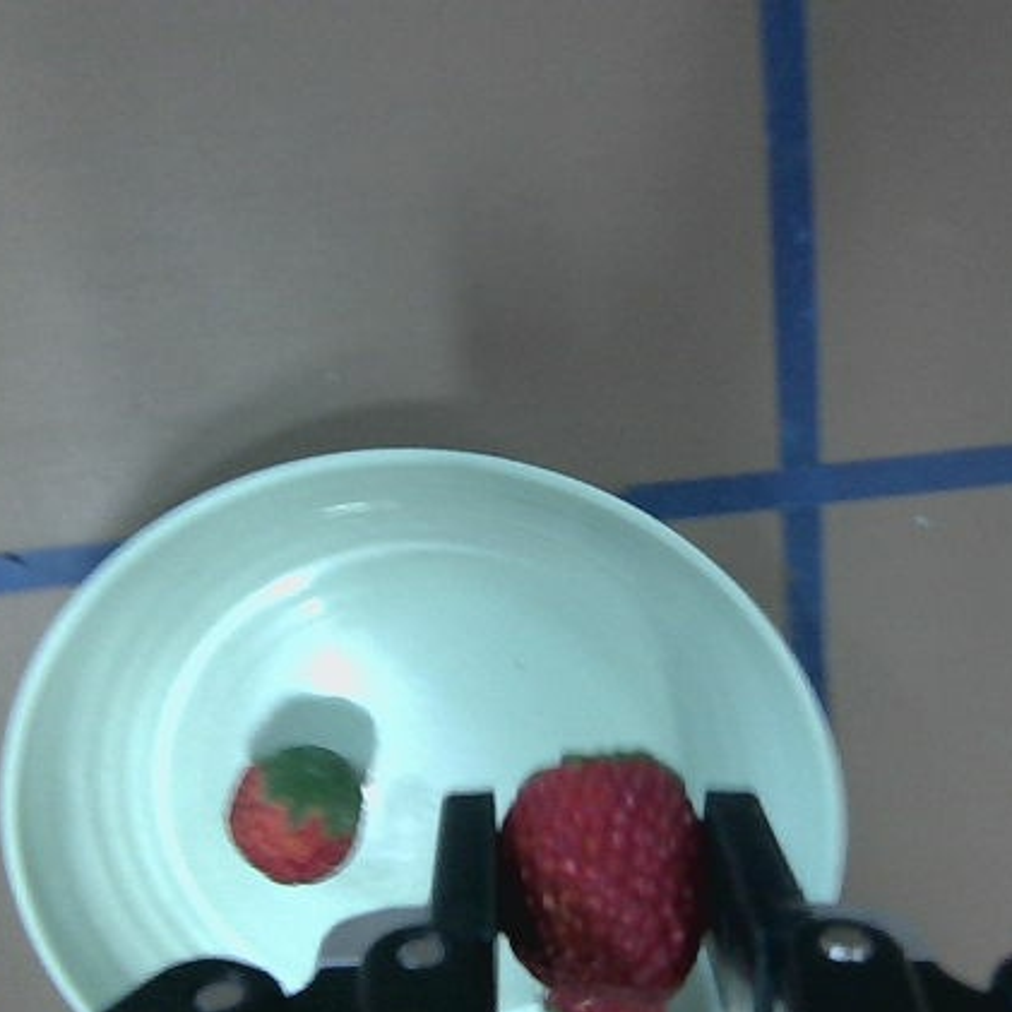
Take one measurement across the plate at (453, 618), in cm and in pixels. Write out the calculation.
True span ~ 18.0 cm
Edges: (4, 773), (781, 643)
Span in pixels = sqrt((781 - 4)**2 + (773 - 643)**2) = 788 px
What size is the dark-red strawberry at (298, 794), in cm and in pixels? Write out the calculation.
True span ~ 3.2 cm
Edges: (277, 881), (311, 746)
Span in pixels = sqrt((311 - 277)**2 + (881 - 746)**2) = 139 px
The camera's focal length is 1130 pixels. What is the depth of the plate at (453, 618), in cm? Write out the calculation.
Distance from the camera = focal length * true span / span in pixels = 1130 * 18.0 / 788 = 25.8 cm
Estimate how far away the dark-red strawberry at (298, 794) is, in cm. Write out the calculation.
Distance from the camera = focal length * true span / span in pixels = 1130 * 3.2 / 139 = 26.0 cm
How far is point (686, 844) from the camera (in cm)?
14.4
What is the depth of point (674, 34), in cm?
23.2
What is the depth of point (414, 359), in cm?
25.3
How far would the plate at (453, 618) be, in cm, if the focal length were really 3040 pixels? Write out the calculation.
Distance from the camera = focal length * true span / span in pixels = 3040 * 18.0 / 788 = 69.4 cm
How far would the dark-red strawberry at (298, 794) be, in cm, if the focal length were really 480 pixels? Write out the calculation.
Distance from the camera = focal length * true span / span in pixels = 480 * 3.2 / 139 = 11.1 cm
